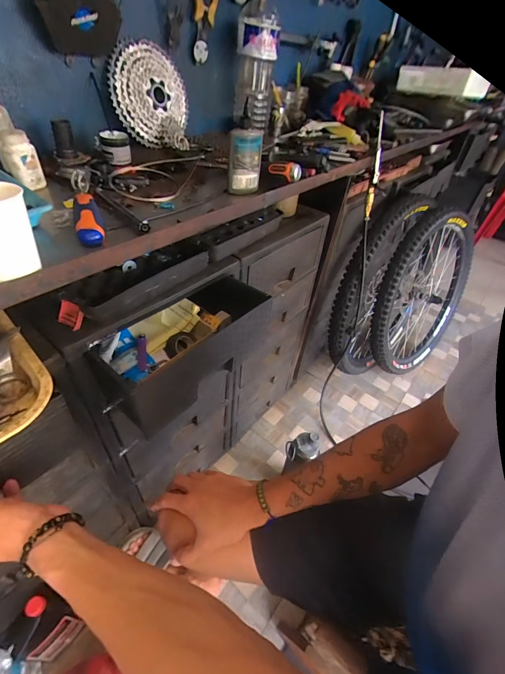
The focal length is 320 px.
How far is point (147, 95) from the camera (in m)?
0.691
